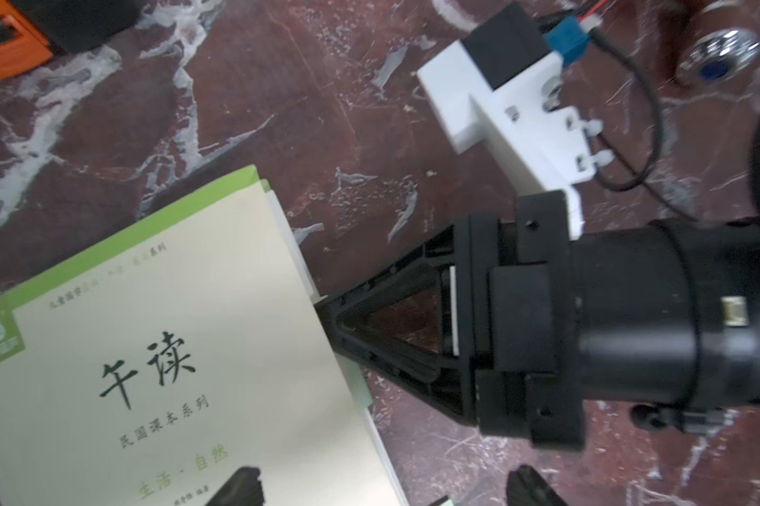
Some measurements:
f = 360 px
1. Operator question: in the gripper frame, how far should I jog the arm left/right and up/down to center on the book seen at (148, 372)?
Left 10.4 cm and down 2.1 cm.
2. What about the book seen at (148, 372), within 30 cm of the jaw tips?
Yes.
